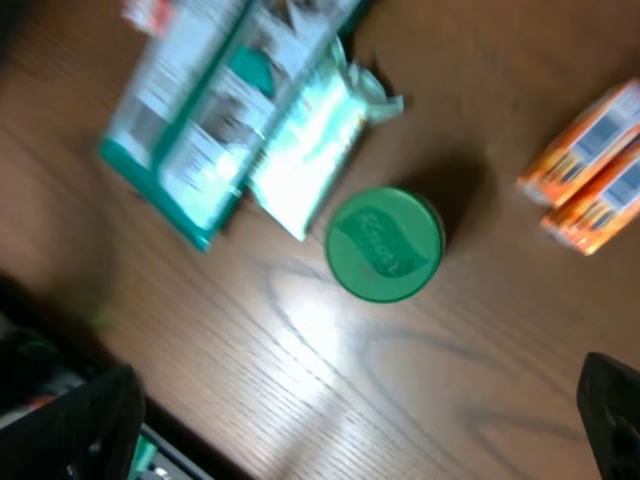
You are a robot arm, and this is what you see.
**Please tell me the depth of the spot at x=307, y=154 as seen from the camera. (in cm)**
30.6 cm.

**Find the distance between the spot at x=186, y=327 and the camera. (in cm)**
38.4 cm.

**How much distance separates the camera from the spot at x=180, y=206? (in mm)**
345 mm.

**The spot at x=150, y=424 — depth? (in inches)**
15.2 in.

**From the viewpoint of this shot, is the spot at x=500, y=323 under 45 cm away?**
Yes.

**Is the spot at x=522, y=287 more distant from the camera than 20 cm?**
Yes.

